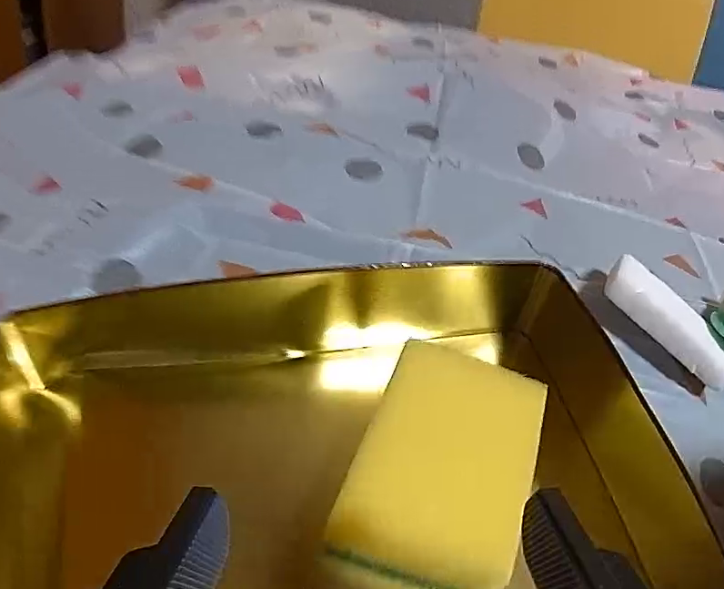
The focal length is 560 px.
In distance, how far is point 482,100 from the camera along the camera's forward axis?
1.777 ft

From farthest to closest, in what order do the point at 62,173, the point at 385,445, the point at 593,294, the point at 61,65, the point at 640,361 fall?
1. the point at 61,65
2. the point at 62,173
3. the point at 593,294
4. the point at 640,361
5. the point at 385,445

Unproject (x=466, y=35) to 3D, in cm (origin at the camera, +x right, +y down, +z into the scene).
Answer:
(16.2, -41.6, 81.5)

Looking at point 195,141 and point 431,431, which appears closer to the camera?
point 431,431

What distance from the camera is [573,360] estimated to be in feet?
0.85

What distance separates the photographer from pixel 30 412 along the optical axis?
23.2 cm

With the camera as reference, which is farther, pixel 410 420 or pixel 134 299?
pixel 134 299

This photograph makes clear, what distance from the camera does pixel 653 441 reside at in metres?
0.20

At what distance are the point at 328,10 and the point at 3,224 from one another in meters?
0.55

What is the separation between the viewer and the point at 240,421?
248 millimetres

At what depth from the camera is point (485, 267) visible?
0.27 m

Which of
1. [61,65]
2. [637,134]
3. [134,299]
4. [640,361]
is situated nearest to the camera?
[134,299]

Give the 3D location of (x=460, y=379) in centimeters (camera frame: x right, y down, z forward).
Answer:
(4.2, 3.6, 23.4)

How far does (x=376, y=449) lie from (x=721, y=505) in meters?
0.20

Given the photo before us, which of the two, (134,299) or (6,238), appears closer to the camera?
(134,299)

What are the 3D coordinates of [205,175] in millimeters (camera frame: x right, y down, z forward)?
(-114, -88, 393)

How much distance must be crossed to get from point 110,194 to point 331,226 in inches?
6.39

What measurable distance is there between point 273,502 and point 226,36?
61.0 cm

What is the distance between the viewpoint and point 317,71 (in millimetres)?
531

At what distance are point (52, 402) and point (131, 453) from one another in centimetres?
5.3

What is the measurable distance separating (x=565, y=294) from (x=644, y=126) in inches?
19.99

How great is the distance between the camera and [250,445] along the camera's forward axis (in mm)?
239

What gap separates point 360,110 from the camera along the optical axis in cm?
49.9
